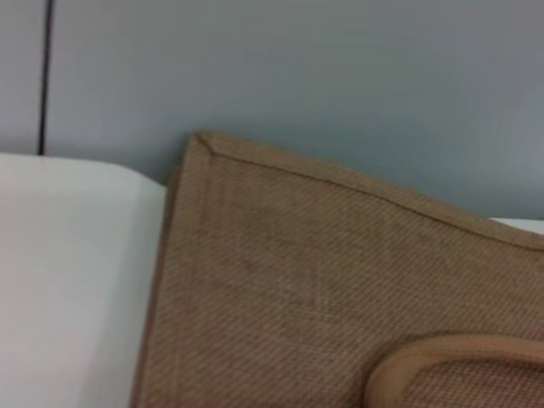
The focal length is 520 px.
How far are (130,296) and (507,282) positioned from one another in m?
0.20

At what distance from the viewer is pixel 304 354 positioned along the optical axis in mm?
215

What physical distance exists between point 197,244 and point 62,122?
0.10 metres

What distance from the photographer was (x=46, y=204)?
0.25 m

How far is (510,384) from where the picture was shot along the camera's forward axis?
0.24 meters

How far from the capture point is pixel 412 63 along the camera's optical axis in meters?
0.26

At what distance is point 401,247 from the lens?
27.1 cm

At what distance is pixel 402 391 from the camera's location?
21.8cm

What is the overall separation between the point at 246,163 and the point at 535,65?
156 millimetres

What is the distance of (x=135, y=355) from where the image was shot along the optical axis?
0.707ft

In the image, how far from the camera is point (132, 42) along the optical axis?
0.763 ft

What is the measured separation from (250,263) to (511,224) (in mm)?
188

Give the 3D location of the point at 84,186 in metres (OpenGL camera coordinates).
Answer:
(-0.091, 0.010, -0.260)

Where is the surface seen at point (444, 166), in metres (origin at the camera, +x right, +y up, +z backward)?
(0.106, 0.024, -0.311)

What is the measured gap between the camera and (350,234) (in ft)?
0.86

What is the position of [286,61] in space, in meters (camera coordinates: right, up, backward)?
(0.009, 0.069, -0.248)

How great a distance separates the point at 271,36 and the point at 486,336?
0.568 ft

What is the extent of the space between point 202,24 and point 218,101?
1.62 inches
